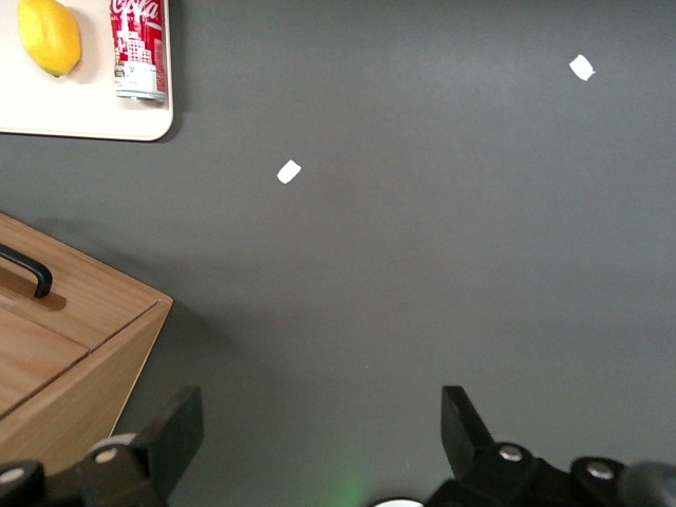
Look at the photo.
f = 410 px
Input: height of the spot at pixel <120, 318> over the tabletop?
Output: 0.099 m
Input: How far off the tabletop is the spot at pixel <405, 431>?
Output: 0.000 m
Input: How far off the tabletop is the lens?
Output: 0.528 m
